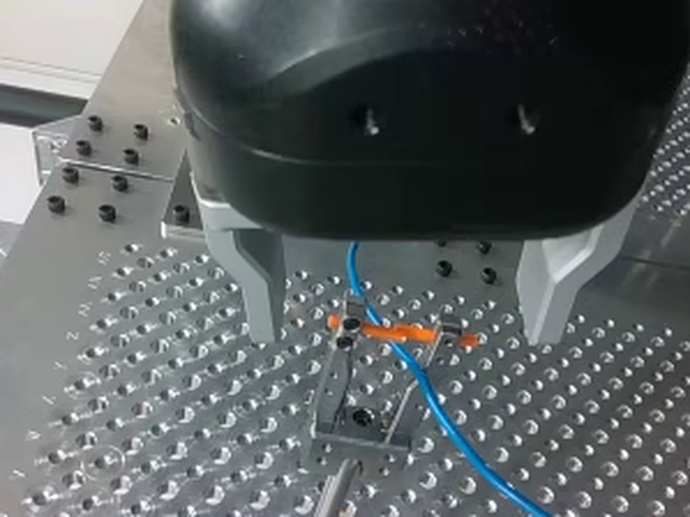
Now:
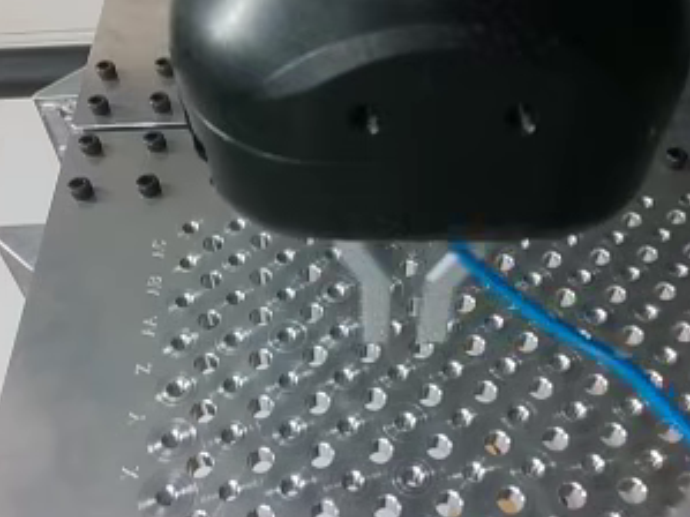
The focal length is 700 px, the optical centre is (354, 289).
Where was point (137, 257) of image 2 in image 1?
[86, 262]
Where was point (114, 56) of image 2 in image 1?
[103, 114]
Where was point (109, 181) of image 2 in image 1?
[78, 203]
